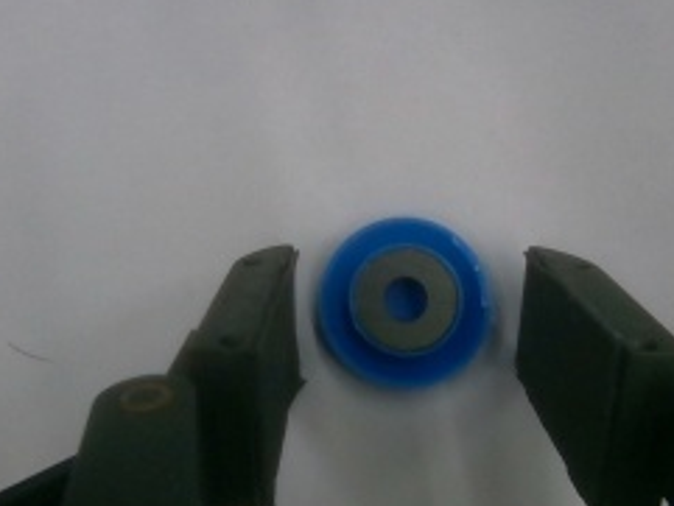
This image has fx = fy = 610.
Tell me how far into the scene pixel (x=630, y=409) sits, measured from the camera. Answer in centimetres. Somewhere near 6.7 cm.
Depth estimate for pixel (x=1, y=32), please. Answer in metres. Estimated at 0.122 m.
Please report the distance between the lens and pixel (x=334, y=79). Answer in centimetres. About 11.8 cm.
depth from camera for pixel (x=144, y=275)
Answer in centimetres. 11.4 cm or so.
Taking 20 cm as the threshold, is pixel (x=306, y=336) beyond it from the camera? Nope
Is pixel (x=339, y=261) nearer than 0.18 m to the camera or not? Yep
